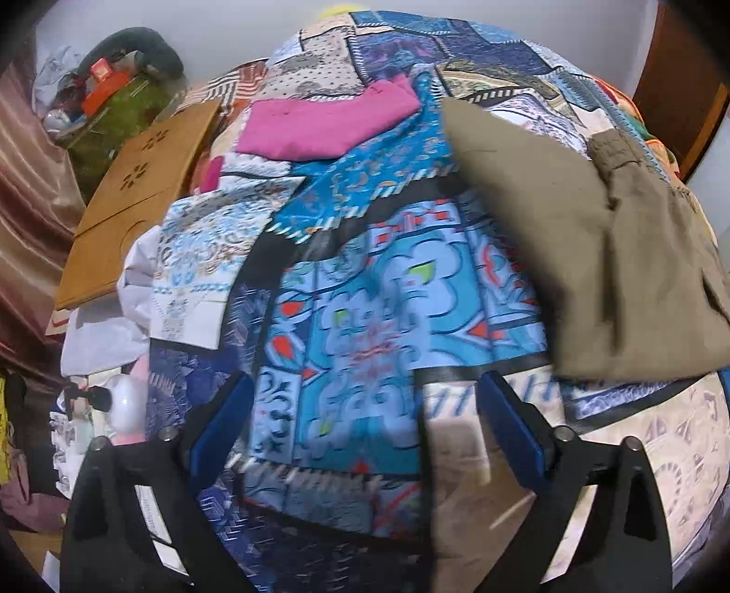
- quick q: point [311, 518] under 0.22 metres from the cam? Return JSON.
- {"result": true}
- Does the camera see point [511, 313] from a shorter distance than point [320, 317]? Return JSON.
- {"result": true}
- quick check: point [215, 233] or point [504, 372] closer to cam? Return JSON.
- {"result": "point [504, 372]"}
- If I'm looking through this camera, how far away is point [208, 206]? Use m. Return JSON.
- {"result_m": 0.239}
